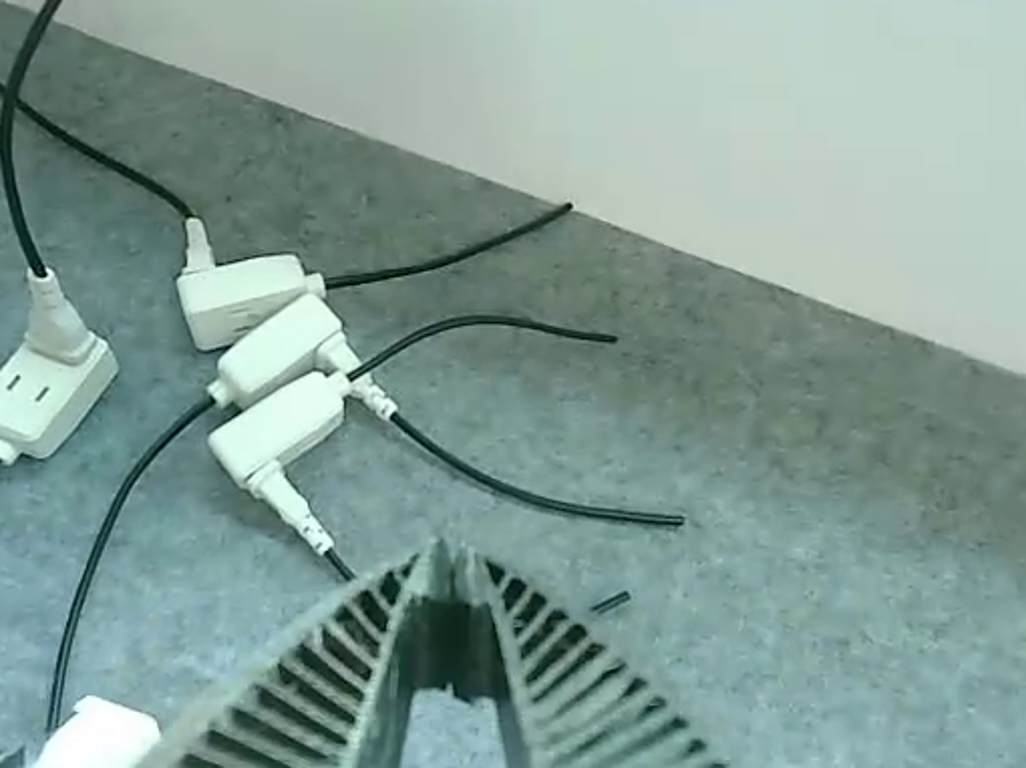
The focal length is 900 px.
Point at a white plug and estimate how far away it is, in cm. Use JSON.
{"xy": [226, 300], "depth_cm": 35.8}
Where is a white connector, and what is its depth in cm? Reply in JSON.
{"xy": [37, 399], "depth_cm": 33.6}
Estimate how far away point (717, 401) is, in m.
0.400
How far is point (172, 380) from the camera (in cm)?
36.9
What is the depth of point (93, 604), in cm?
32.4
